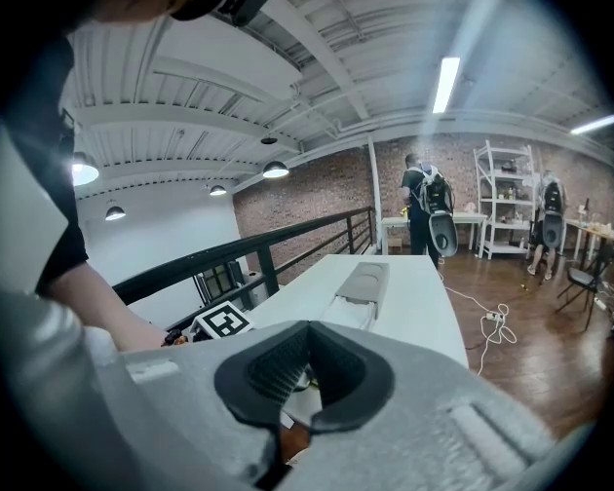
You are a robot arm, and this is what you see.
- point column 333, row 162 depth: 328cm
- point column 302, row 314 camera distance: 42cm
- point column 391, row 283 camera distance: 49cm
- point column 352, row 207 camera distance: 332cm
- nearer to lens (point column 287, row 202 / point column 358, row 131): Point column 358, row 131
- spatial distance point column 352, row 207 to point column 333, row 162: 122cm
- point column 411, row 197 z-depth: 136cm
